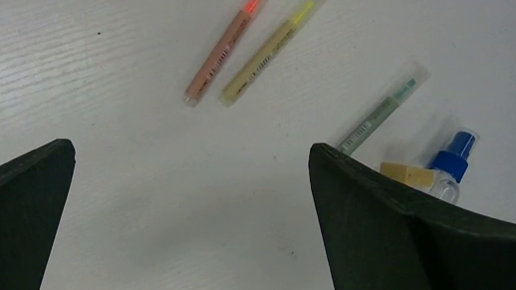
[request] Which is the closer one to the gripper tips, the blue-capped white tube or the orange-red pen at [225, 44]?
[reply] The orange-red pen.
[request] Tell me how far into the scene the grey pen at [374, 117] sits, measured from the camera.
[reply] 0.304 metres.
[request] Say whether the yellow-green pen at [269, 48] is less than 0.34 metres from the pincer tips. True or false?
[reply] True.
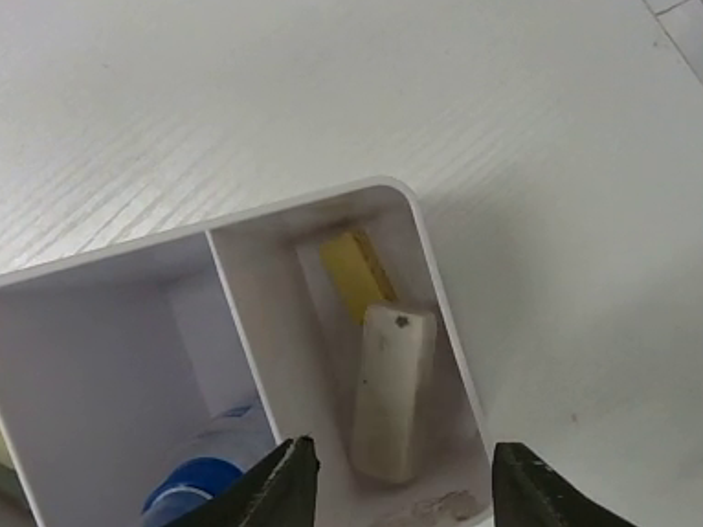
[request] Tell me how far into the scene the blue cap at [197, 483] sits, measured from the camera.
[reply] 0.158 metres.
